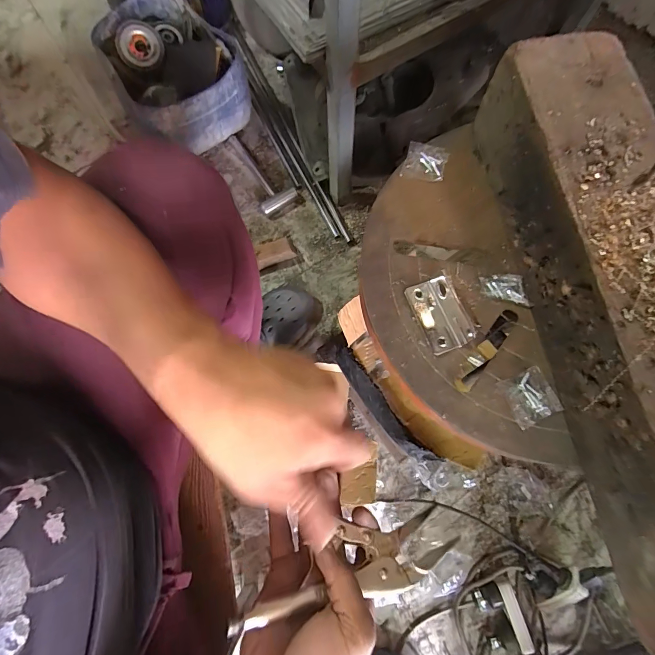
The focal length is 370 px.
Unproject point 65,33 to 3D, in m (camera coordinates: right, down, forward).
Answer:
(-0.771, -0.866, 1.089)

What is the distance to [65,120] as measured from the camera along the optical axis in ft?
3.547

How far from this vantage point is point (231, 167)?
0.981m

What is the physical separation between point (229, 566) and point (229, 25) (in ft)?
4.522

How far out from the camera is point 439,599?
70.2 cm

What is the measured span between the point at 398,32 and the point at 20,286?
662 millimetres

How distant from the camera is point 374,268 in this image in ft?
1.027

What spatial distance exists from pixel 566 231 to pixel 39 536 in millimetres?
407

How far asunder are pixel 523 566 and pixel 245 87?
117.5 cm

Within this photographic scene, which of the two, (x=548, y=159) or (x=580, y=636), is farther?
(x=580, y=636)

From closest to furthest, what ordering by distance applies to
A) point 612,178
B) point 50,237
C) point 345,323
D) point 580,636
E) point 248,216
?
point 612,178
point 50,237
point 345,323
point 580,636
point 248,216

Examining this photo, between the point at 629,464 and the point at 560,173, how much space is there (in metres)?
0.184

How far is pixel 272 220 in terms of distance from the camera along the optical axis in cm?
93.8

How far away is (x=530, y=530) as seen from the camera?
732 mm

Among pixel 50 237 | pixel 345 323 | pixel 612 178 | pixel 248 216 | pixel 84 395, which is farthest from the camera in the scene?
pixel 248 216

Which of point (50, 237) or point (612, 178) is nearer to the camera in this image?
point (612, 178)

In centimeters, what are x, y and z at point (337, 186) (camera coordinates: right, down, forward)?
(2.2, -31.4, 82.4)

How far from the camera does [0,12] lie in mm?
1153

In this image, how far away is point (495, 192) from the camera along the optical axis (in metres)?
0.322

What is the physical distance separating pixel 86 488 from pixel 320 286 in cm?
65.9

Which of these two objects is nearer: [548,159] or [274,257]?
[548,159]

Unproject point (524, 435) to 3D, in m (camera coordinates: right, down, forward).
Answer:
(0.147, 0.081, 0.276)

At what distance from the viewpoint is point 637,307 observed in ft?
0.713
